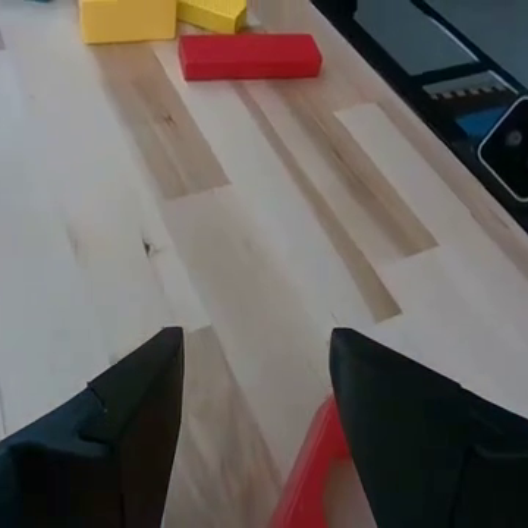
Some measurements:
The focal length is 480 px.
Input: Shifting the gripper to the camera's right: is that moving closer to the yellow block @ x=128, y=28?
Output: No.
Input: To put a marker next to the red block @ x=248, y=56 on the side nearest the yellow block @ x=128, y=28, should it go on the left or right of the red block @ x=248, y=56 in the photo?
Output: Left.
